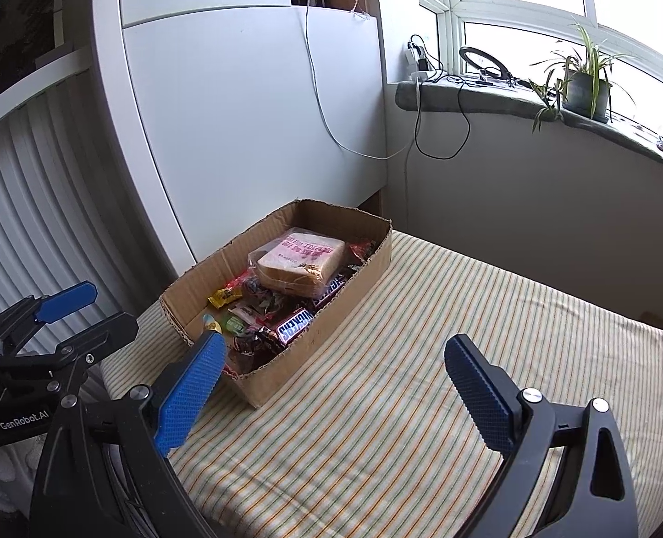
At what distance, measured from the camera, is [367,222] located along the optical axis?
36.6cm

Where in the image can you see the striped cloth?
(472,329)

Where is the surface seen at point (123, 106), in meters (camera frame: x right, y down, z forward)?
(-0.256, -0.195, 0.231)

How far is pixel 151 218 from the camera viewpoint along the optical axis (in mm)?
328

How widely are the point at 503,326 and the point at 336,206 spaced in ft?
0.882

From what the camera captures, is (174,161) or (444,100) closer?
(174,161)

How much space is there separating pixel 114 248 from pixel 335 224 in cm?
40.0

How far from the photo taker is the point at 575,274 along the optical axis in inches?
21.97

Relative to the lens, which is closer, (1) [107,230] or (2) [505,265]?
(1) [107,230]

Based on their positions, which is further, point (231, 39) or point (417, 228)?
point (417, 228)

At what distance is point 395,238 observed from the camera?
416mm

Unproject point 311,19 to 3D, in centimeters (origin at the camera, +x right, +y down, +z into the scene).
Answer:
(-4.0, -48.2, 38.6)

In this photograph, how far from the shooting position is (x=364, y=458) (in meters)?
0.198

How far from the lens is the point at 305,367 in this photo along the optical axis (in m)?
0.273

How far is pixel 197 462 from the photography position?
19.4 centimetres

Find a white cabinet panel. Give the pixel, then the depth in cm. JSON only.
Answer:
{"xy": [249, 127], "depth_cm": 40.9}

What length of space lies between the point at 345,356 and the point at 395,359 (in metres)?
0.050

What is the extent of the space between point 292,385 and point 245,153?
361mm

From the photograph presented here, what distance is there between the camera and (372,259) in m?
0.299
